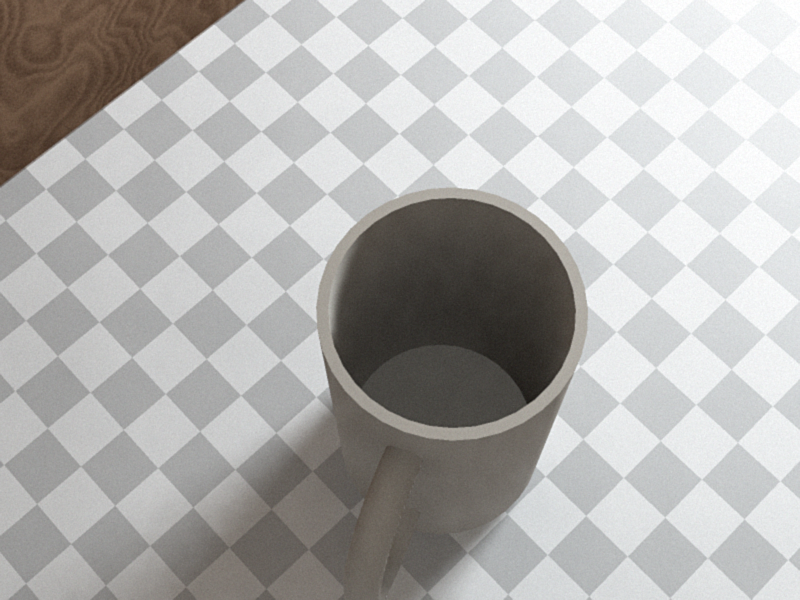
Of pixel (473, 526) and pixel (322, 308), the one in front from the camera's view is pixel (322, 308).
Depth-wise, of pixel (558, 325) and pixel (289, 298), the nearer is pixel (558, 325).
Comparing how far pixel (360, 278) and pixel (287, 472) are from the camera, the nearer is pixel (360, 278).
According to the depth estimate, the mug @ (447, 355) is 40 cm from the camera.
